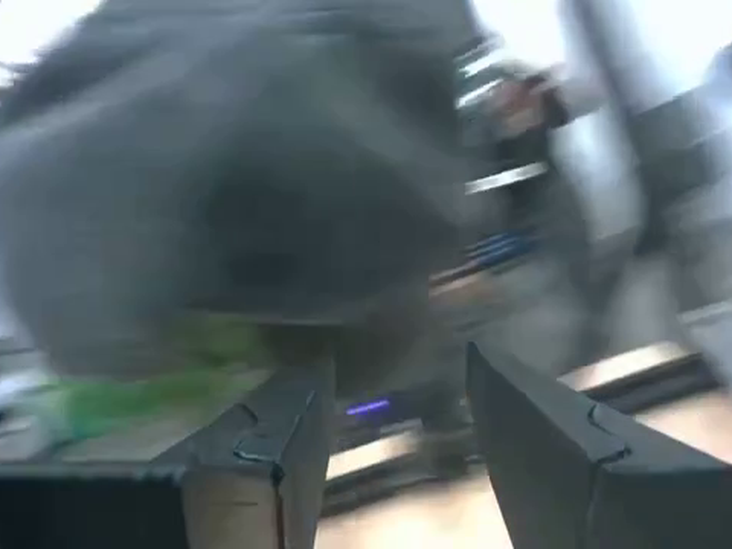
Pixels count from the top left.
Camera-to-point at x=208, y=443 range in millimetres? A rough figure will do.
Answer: 62
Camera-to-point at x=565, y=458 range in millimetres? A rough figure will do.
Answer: 66
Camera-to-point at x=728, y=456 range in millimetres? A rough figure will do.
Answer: 514
